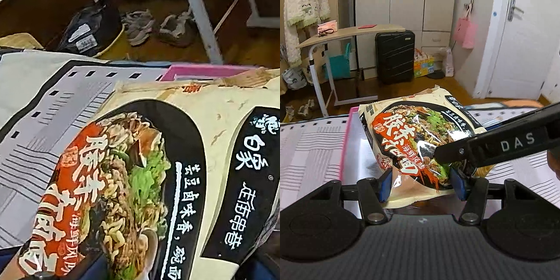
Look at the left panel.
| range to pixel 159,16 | 1590 mm |
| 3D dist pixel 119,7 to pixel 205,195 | 1748 mm |
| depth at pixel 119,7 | 1752 mm |
